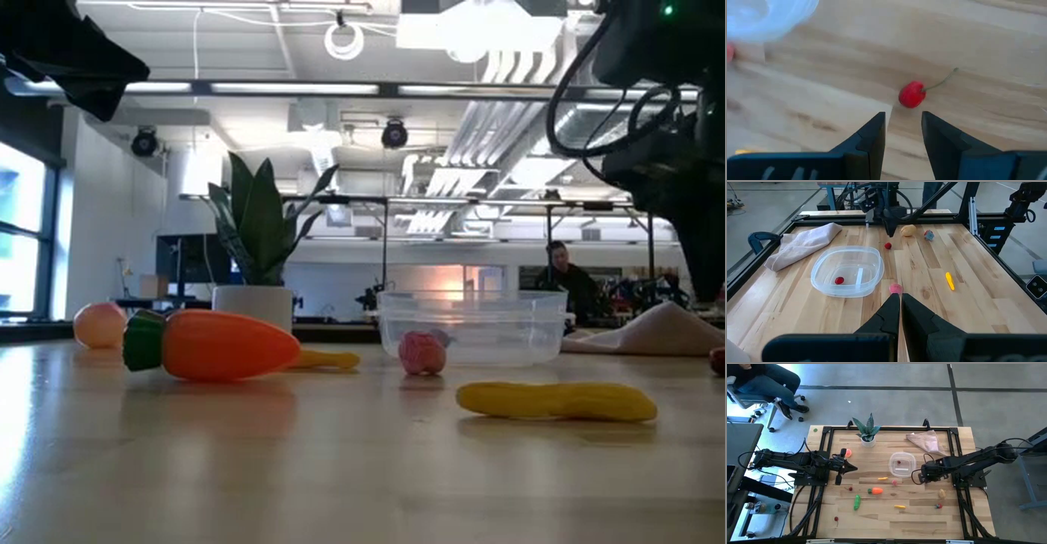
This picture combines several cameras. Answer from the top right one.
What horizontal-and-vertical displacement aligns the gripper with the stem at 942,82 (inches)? 1.4 in to the right / 0.5 in up
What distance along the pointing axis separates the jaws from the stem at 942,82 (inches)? about 1.6 in
